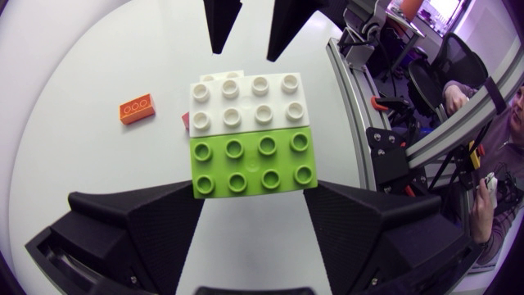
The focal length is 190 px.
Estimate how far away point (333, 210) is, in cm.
7.2
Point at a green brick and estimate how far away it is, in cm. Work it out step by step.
Location: (239, 158)
Opposite edges: (192, 169), (314, 157)
Size in the image = sqrt((314 - 192)^2 + (169 - 157)^2) = 123 px
Real size ≈ 6.7 cm
Depth = focal length * real size / size in the image = 190 * 6.7 / 123 = 10.3 cm
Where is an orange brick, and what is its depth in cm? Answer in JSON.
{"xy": [137, 109], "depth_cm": 26.4}
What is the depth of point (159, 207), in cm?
6.1
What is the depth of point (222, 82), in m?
0.106
